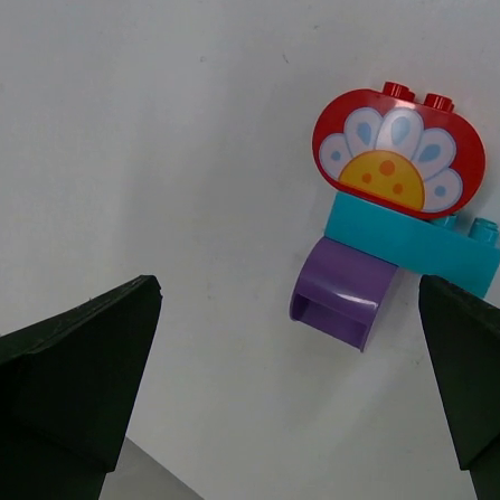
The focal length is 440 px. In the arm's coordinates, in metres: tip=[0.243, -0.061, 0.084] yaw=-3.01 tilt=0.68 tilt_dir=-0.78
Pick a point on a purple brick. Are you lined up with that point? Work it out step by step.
Purple brick: at (342, 288)
Spot straight below the gripper: (311, 263)
Offset right in the picture ≈ 0.013 m
Offset up in the picture ≈ -0.008 m
Picture right, in the arm's axes = (cos(yaw), sin(yaw)) = (cos(-3.01), sin(-3.01)) = (-0.991, -0.131)
Picture up, in the arm's axes = (-sin(yaw), cos(yaw)) = (0.131, -0.991)
Move = offset right * picture right + offset up * picture up = 0.013 * (-0.991, -0.131) + (-0.008) * (0.131, -0.991) = (-0.014, 0.006) m
Goal = tip + move = (0.243, -0.061) + (-0.014, 0.006) = (0.229, -0.055) m
Distance to move = sqrt((-0.014)^2 + 0.006^2) = 0.015 m
Lined up (within 0.02 m)? 0.015 < 0.02, so yes
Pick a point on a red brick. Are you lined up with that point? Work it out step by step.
Red brick: at (398, 153)
Spot straight below the gripper: (311, 263)
Offset right in the picture ≈ 0.026 m
Offset up in the picture ≈ 0.041 m
Picture right, in the arm's axes = (cos(yaw), sin(yaw)) = (cos(-3.01), sin(-3.01)) = (-0.991, -0.131)
Picture up, in the arm's axes = (-sin(yaw), cos(yaw)) = (0.131, -0.991)
Move = offset right * picture right + offset up * picture up = 0.026 * (-0.991, -0.131) + 0.041 * (0.131, -0.991) = (-0.020, -0.044) m
Goal = tip + move = (0.243, -0.061) + (-0.020, -0.044) = (0.223, -0.105) m
Distance to move = sqrt((-0.020)^2 + (-0.044)^2) = 0.048 m
Lined up (within 0.02 m)? 0.048 >= 0.02, so no
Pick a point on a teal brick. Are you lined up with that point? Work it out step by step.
Teal brick: at (417, 243)
Spot straight below the gripper: (311, 263)
Offset right in the picture ≈ 0.037 m
Offset up in the picture ≈ 0.009 m
Picture right, in the arm's axes = (cos(yaw), sin(yaw)) = (cos(-3.01), sin(-3.01)) = (-0.991, -0.131)
Picture up, in the arm's axes = (-sin(yaw), cos(yaw)) = (0.131, -0.991)
Move = offset right * picture right + offset up * picture up = 0.037 * (-0.991, -0.131) + 0.009 * (0.131, -0.991) = (-0.035, -0.014) m
Goal = tip + move = (0.243, -0.061) + (-0.035, -0.014) = (0.208, -0.075) m
Distance to move = sqrt((-0.035)^2 + (-0.014)^2) = 0.038 m
Lined up (within 0.02 m)? 0.038 >= 0.02, so no
